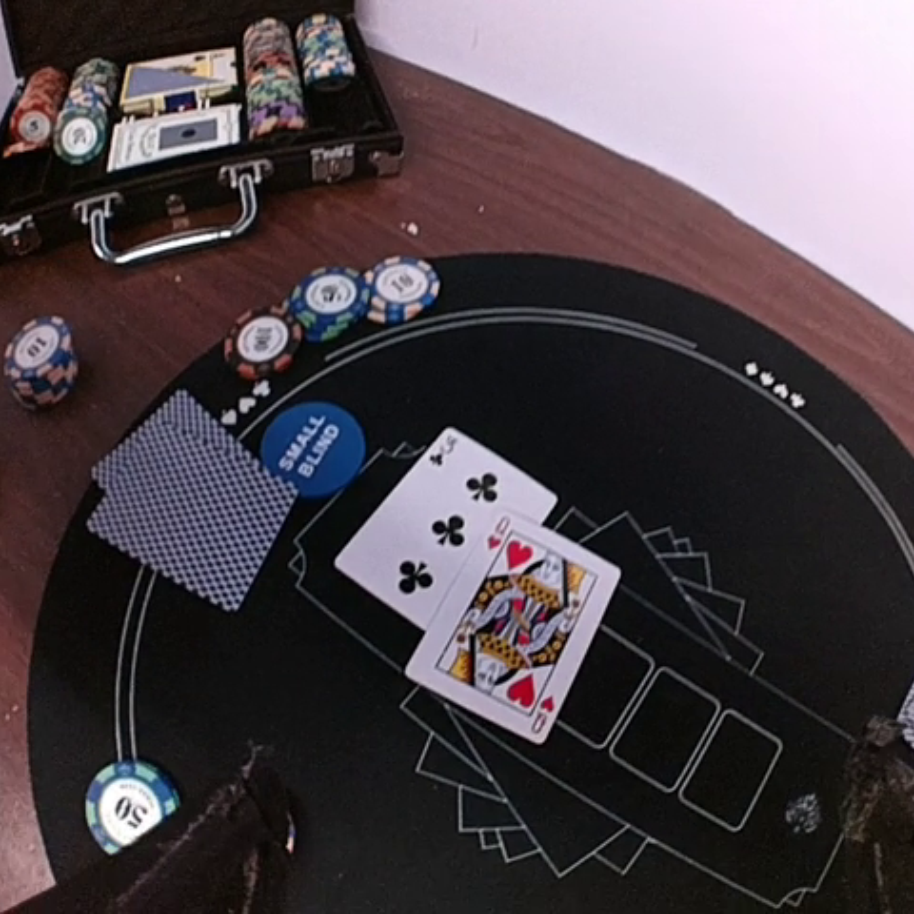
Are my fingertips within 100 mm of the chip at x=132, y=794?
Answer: no
